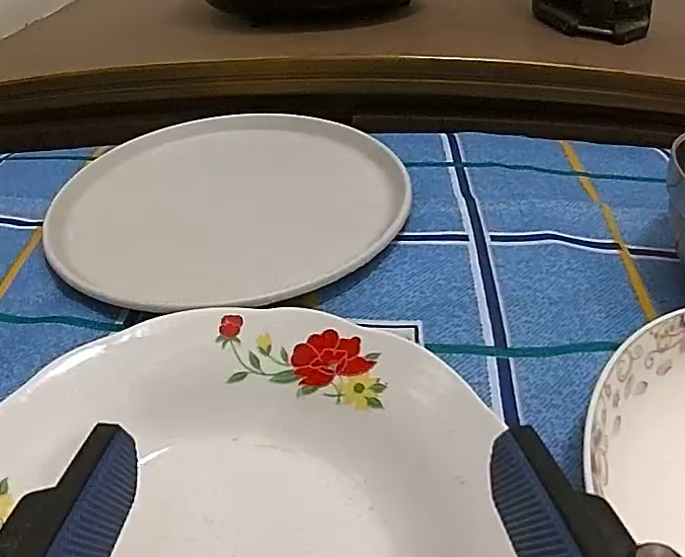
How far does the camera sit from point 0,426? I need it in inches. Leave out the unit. 6.8
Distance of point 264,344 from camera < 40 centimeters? Yes
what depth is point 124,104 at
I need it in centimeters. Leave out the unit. 42.9
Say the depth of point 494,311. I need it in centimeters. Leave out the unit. 25.9
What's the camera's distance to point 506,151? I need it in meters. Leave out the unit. 0.377
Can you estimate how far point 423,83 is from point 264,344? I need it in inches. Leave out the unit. 10.5
